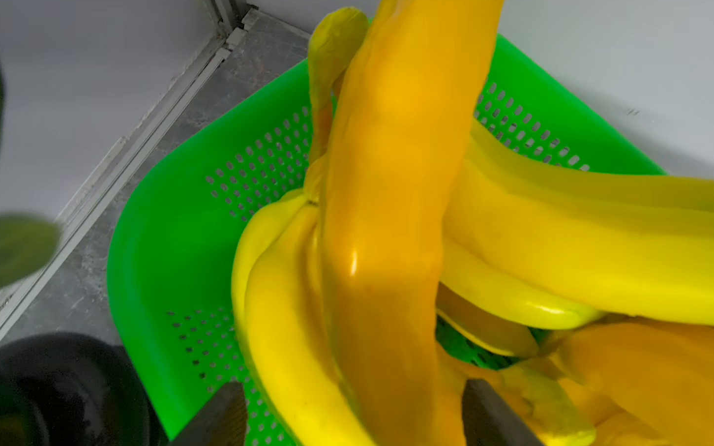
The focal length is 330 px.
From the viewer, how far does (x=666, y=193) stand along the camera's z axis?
0.140 m

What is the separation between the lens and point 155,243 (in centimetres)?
18.0

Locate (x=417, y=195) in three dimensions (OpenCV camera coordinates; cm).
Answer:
(1.6, -0.7, 8.8)

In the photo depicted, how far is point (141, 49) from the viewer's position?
312mm

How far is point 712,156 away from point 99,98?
1.681 feet

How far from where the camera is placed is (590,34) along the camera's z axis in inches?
9.14

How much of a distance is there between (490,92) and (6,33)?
339 mm

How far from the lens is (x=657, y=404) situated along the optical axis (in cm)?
13.4

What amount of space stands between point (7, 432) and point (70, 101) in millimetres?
262

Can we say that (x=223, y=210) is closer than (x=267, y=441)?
No

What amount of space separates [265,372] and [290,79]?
15.5cm

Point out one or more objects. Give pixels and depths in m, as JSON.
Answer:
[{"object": "black pot", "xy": [24, 408], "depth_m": 0.122}, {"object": "orange-yellow banana", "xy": [393, 228], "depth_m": 0.089}]

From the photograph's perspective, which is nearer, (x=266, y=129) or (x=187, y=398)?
(x=187, y=398)

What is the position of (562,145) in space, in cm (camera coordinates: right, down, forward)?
(13.2, -4.7, 21.6)

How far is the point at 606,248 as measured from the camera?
133 mm

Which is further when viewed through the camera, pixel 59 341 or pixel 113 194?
pixel 113 194

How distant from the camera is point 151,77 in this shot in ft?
1.082

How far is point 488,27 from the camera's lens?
8.6 cm
